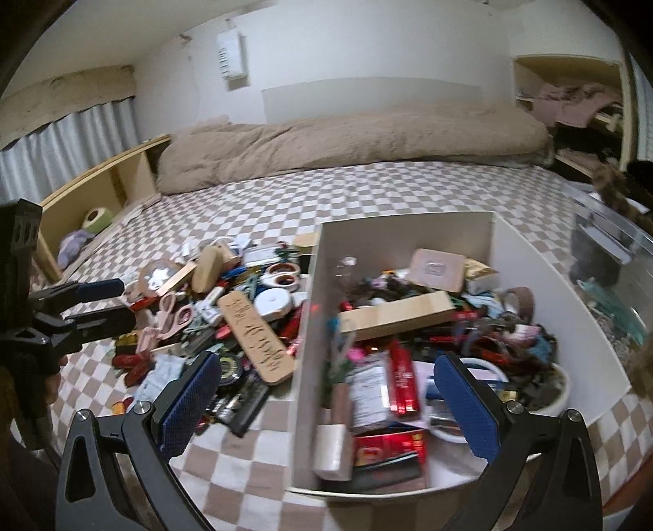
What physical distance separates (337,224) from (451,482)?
0.33m

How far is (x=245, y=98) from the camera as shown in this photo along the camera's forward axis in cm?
100.7

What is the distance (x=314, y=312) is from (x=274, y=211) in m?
0.51

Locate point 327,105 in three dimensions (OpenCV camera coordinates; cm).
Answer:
(-0.6, -87.5, 103.3)

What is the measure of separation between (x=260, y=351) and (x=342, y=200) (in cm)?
50.4

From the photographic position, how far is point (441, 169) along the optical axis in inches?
31.68

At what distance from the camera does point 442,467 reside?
0.17m

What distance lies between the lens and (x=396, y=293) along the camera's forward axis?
290 mm

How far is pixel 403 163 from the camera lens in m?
0.88

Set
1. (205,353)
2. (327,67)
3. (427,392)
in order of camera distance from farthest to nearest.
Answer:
(327,67)
(427,392)
(205,353)

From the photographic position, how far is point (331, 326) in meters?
0.28

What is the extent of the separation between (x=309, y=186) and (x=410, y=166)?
0.40 meters

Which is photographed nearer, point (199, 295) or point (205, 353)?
point (205, 353)

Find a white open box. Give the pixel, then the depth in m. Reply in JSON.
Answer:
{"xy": [310, 327], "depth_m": 0.201}

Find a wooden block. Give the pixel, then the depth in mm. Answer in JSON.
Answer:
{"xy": [396, 315], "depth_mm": 255}

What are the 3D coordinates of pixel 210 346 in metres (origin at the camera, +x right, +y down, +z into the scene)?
(-0.169, 0.093, 0.324)

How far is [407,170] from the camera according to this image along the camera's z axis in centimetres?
81.2

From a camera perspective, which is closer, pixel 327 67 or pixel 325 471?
pixel 325 471

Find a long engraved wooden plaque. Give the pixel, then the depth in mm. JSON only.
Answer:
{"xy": [257, 341], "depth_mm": 294}

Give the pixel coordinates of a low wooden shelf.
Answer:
(98, 196)

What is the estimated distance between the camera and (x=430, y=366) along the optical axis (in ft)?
0.70

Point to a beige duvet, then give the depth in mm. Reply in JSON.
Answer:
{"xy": [347, 135], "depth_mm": 882}
